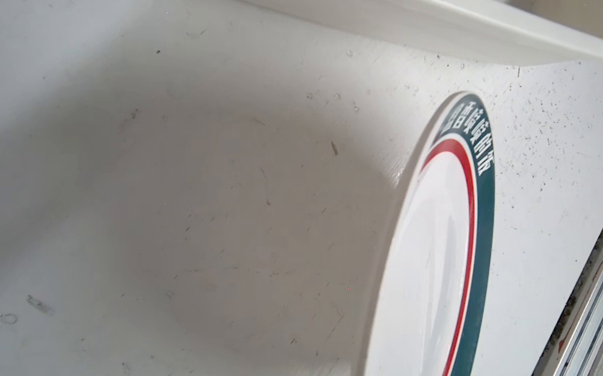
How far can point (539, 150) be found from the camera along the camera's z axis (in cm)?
28.7

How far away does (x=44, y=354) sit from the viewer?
16.4cm

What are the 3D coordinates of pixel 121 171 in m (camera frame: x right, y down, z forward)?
(-0.080, -0.006, 0.173)

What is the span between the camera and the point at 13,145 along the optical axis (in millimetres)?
159

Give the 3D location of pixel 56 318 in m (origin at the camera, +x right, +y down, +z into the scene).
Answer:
(-0.105, 0.054, 0.165)

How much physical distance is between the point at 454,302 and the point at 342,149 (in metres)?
0.107

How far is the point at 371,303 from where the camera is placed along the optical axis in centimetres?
7.8

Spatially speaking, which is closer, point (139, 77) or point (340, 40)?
point (139, 77)

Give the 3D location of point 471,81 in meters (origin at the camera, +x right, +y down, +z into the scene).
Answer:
(0.132, -0.077, 0.253)

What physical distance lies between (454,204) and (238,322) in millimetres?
130

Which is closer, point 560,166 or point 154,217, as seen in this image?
point 154,217

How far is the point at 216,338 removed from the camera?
18.9cm

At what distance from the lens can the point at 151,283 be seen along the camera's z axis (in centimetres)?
17.8

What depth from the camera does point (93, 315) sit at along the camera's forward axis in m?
0.170

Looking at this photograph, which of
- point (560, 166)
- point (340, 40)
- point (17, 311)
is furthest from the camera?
point (560, 166)

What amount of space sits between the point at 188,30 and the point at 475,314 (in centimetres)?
22.5

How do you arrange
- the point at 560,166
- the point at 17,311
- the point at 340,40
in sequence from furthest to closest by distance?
the point at 560,166, the point at 340,40, the point at 17,311

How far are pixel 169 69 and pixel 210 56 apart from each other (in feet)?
0.068

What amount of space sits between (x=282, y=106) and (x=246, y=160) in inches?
1.37

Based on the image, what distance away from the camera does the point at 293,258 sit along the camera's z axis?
20.3cm

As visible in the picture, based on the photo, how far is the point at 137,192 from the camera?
175 mm

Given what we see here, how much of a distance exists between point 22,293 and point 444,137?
0.185 meters

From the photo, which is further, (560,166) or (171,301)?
(560,166)
